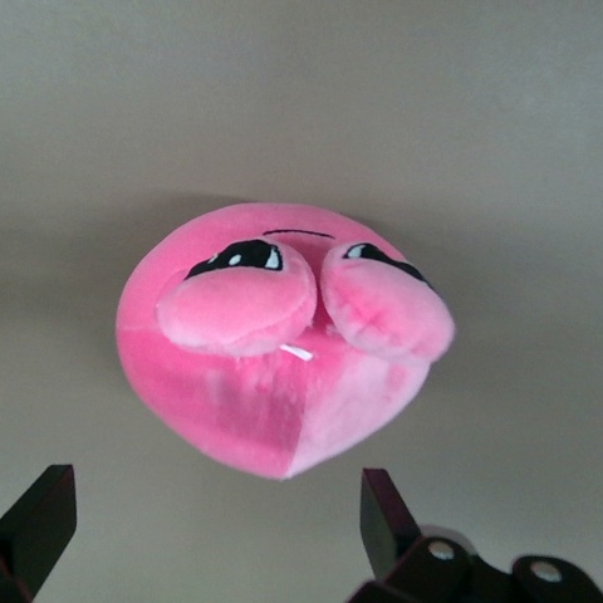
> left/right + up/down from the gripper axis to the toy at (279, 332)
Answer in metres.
0.019 m to the right, then 0.049 m up
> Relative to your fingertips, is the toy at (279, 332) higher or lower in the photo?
higher
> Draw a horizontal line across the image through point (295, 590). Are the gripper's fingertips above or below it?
above
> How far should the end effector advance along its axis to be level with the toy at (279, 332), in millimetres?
11 mm
